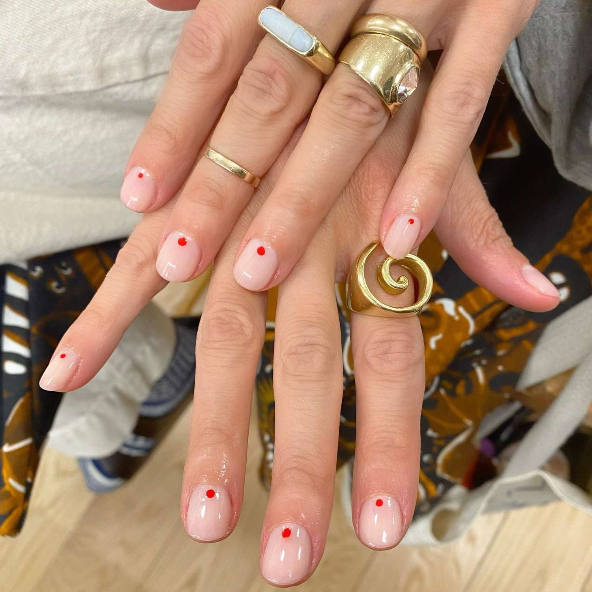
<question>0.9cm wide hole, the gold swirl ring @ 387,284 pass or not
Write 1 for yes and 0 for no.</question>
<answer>0</answer>
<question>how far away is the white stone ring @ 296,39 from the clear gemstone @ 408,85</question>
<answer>In the real scene, the clear gemstone @ 408,85 and the white stone ring @ 296,39 are separated by 3.0cm, point to point.</answer>
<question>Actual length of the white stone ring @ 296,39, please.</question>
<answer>The real-world length of the white stone ring @ 296,39 comes to approximately 2.3cm.</answer>
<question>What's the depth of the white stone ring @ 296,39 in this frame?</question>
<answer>The camera is separated from the white stone ring @ 296,39 by 18.5cm.</answer>
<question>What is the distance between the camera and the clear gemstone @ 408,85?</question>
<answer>The clear gemstone @ 408,85 has a depth from the camera of 18.4cm.</answer>
